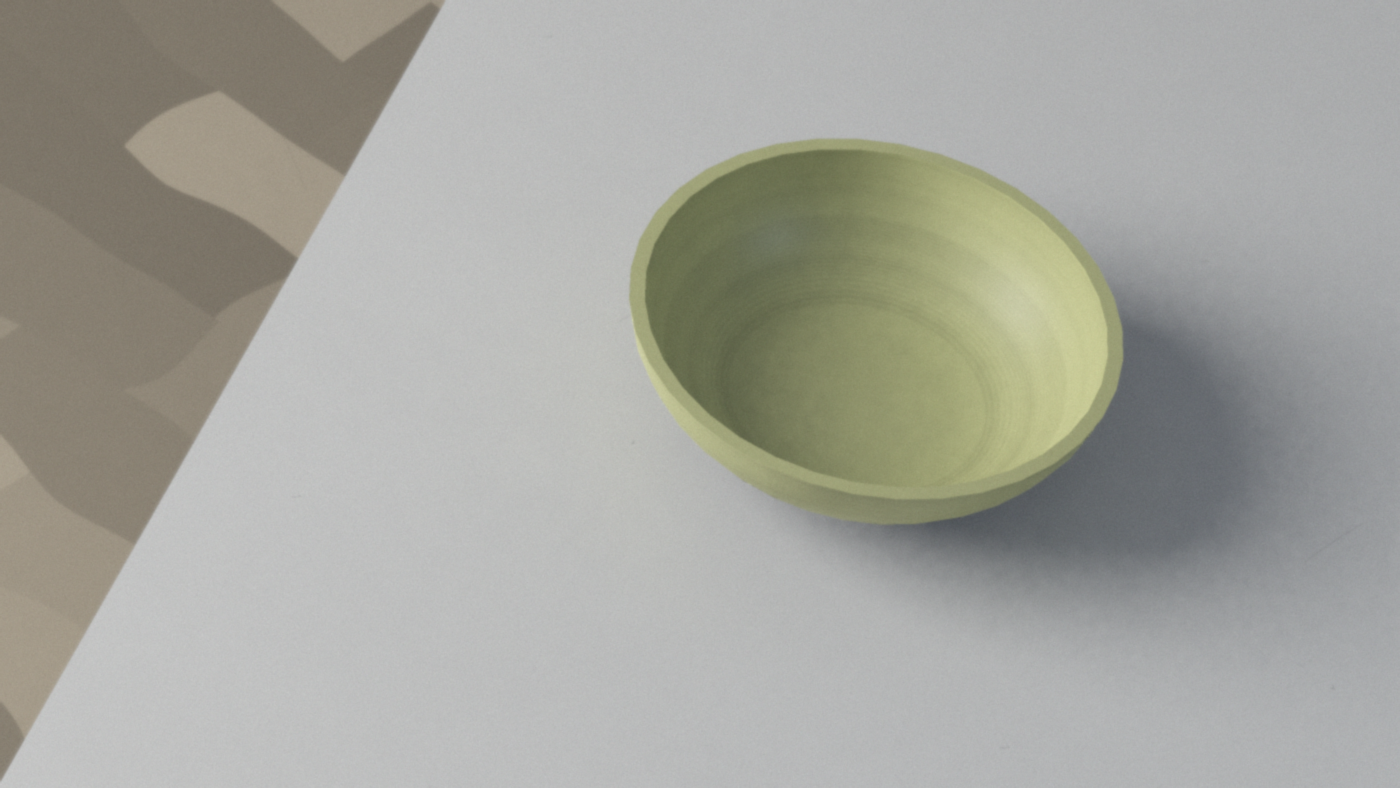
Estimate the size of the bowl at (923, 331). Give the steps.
True size ≈ 9.4 cm
Opposite edges: (634, 331), (1121, 331)
Size in pixels = 1121 − 634 = 487 px
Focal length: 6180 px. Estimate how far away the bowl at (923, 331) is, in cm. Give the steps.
Distance from the camera = focal length × true size ÷ size in pixels = 6180 × 9.4 ÷ 487 = 119.3 cm
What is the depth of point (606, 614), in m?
1.145
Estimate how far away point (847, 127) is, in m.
1.245
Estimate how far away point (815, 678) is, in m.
1.142
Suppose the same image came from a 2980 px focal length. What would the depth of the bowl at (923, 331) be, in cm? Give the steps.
Distance from the camera = focal length × true size ÷ size in pixels = 2980 × 9.4 ÷ 487 = 57.5 cm
